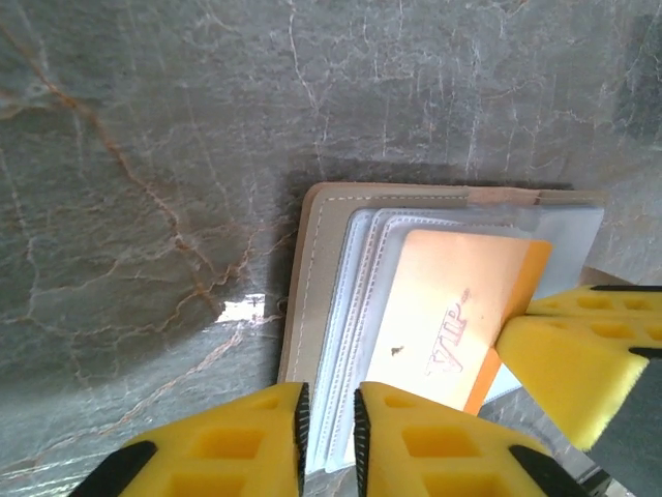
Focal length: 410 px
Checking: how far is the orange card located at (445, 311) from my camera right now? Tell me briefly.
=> The orange card located at (445, 311) is at a depth of 12.6cm.
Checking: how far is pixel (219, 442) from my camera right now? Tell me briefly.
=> Pixel (219, 442) is at a depth of 7.1cm.
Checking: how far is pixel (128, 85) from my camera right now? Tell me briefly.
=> Pixel (128, 85) is at a depth of 7.4cm.
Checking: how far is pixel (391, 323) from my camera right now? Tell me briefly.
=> Pixel (391, 323) is at a depth of 12.0cm.
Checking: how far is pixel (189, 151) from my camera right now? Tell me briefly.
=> Pixel (189, 151) is at a depth of 8.4cm.
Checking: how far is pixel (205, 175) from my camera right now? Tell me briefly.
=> Pixel (205, 175) is at a depth of 8.8cm.
